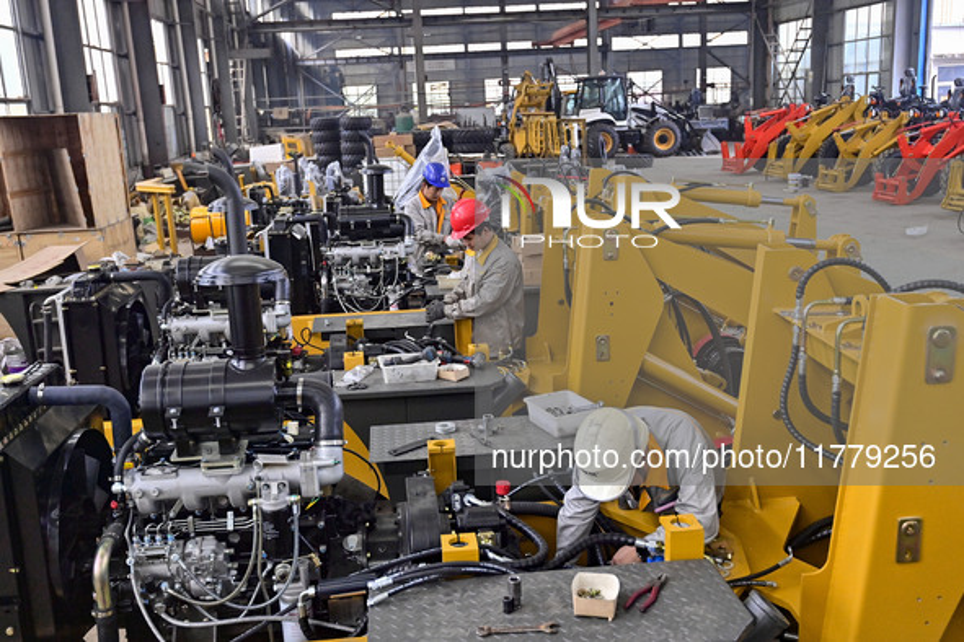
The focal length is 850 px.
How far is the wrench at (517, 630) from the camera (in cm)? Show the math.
Edges: (476, 632), (559, 628)
Physical size across the line of sight ≈ 23.1 cm
Size in the image = √((559 − 476)² + (632 − 628)²) = 83 px
Depth = focal length × physical size ÷ size in the image = 850 × 23.1 ÷ 83 = 236.6 cm
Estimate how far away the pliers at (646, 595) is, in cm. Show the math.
Edges: (626, 610), (663, 574)
Physical size across the line of sight ≈ 15.3 cm
Size in the image = √((663 − 626)² + (610 − 574)²) = 52 px
Depth = focal length × physical size ÷ size in the image = 850 × 15.3 ÷ 52 = 250.1 cm
